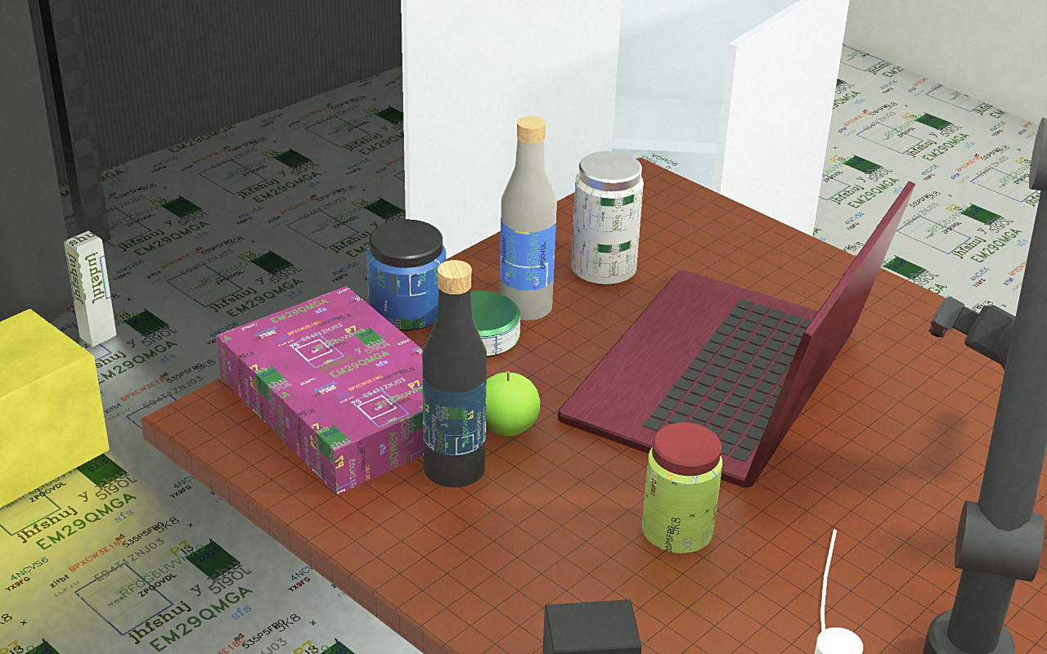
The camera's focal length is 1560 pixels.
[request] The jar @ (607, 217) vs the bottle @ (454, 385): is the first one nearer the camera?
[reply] nope
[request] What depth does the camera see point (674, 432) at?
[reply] 1.4 m
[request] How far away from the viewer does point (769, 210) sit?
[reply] 2.4 m
